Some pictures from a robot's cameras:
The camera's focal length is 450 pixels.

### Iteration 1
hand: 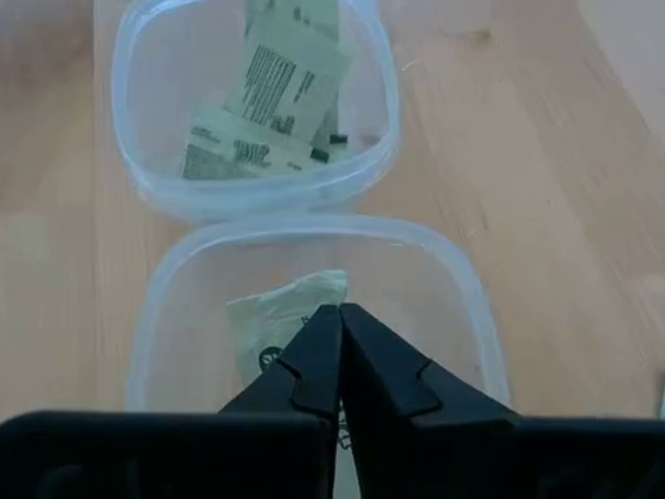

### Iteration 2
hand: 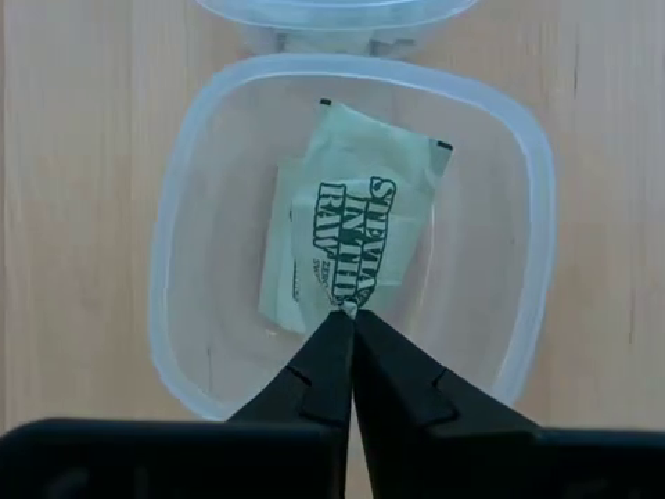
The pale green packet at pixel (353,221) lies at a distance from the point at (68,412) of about 0.115 meters.
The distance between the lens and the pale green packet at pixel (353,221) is 0.117 meters.
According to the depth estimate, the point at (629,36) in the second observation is 0.151 meters from the camera.
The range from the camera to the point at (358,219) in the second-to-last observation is 0.171 meters.
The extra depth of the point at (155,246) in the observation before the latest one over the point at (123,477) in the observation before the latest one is 0.134 meters.
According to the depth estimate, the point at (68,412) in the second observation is 0.142 meters from the camera.
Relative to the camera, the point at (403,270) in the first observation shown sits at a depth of 0.168 meters.
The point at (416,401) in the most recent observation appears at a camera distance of 0.066 meters.
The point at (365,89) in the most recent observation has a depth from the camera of 0.150 meters.
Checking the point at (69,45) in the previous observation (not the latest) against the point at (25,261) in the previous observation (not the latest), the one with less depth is the point at (25,261) in the previous observation (not the latest).
